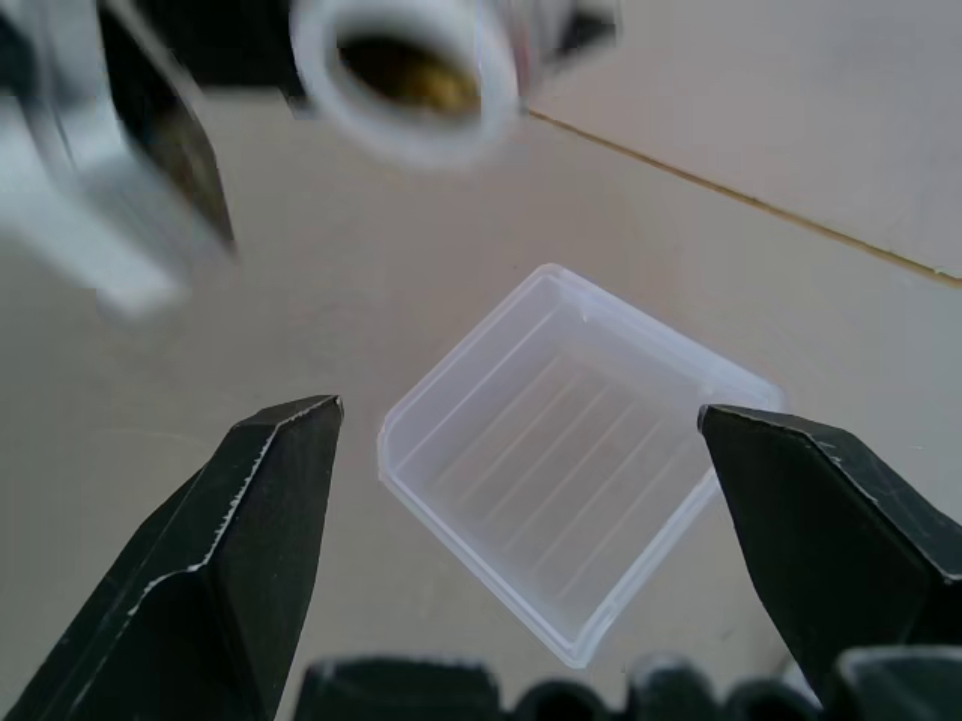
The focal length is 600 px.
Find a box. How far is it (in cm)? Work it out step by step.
Position in the image: (579, 482)
Opposite edges: (467, 565), (654, 321)
Size in the image = √((654 − 467)² + (565 − 321)²) = 307 px
Physical size ≈ 11.4 cm
Distance = focal length × physical size / size in the image = 600 × 11.4 / 307 = 22.3 cm
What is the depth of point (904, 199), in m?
0.27
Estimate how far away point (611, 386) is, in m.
0.25
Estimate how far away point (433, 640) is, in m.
0.21
